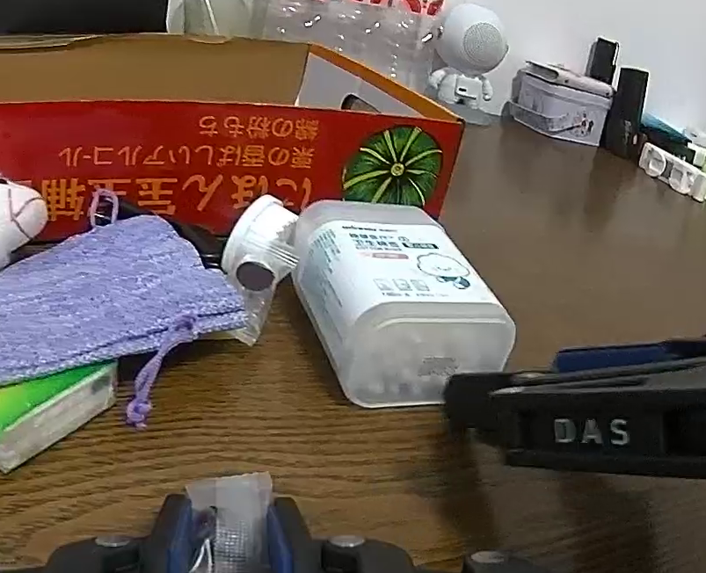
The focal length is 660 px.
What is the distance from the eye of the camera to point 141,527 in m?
0.162

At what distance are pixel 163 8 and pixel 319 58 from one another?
14.1 centimetres

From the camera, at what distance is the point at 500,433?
175 mm

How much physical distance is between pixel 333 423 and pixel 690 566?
138 millimetres

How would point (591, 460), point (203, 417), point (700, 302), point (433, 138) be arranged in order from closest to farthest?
point (591, 460) → point (203, 417) → point (433, 138) → point (700, 302)

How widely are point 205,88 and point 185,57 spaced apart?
0.101 feet

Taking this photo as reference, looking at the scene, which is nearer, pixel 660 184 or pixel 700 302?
pixel 700 302

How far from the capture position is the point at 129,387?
20.8 cm

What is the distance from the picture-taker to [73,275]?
0.221 meters

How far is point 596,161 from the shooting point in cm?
70.7

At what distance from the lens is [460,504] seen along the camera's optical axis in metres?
0.197

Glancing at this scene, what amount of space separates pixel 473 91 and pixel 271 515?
671mm

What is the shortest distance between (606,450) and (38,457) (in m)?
0.158

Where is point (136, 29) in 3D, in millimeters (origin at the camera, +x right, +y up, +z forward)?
(-174, 223, 510)

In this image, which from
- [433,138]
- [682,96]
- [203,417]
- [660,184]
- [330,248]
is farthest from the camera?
[682,96]

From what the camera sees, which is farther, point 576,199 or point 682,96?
point 682,96

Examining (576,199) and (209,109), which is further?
(576,199)

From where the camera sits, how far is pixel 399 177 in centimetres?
34.7

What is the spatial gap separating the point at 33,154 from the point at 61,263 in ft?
0.207

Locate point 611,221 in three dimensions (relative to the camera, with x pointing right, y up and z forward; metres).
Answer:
(0.210, 0.056, 0.504)

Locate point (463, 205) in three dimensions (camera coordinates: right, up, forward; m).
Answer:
(0.077, 0.056, 0.447)

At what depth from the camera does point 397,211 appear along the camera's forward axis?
0.283 meters

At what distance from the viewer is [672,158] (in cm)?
70.1
